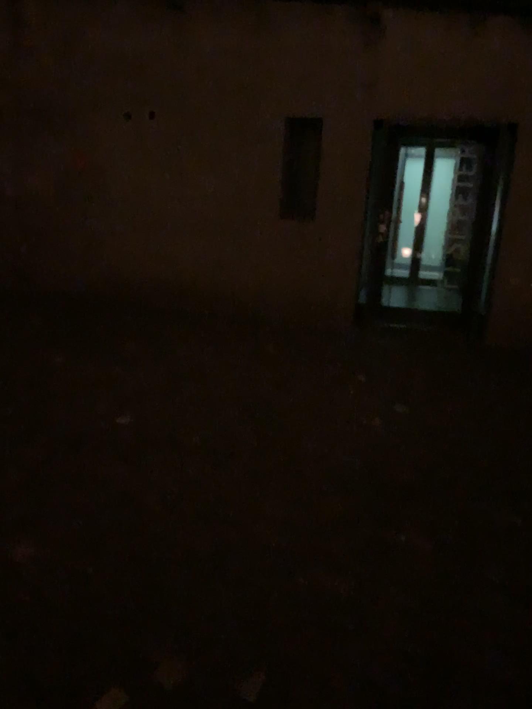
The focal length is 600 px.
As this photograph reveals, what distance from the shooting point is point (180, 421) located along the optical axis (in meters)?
3.45

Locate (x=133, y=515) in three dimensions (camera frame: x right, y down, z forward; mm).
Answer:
(-558, 713, 2518)

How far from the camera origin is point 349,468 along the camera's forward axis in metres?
3.00

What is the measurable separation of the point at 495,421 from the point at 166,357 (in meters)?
2.34

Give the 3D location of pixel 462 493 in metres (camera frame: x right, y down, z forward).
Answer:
(0.93, 0.69, 2.81)

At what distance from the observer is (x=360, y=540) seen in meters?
2.42

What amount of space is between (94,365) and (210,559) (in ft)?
7.58

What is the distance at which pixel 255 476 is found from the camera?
288cm

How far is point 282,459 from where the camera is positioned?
10.0ft

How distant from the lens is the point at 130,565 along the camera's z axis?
221cm

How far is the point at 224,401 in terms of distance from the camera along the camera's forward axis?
3.76 m

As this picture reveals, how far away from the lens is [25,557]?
2.23 m

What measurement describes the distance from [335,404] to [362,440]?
1.68 feet

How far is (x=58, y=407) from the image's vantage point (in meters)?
3.54

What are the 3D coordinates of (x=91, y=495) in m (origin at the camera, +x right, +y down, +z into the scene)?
(-0.77, 0.66, 2.65)
